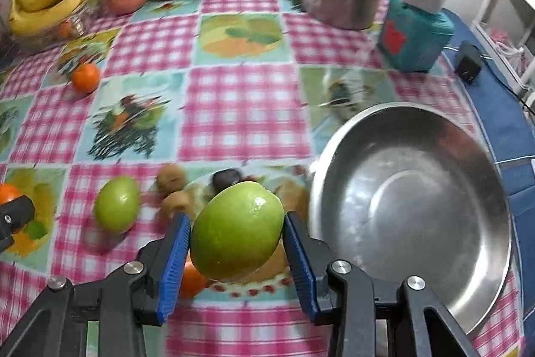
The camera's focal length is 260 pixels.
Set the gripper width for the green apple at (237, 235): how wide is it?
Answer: My estimate is 4.8 centimeters.
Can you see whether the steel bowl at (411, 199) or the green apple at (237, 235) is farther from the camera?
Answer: The steel bowl is more distant.
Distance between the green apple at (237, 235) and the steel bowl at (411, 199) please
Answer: Somewhere around 19.7 centimeters.
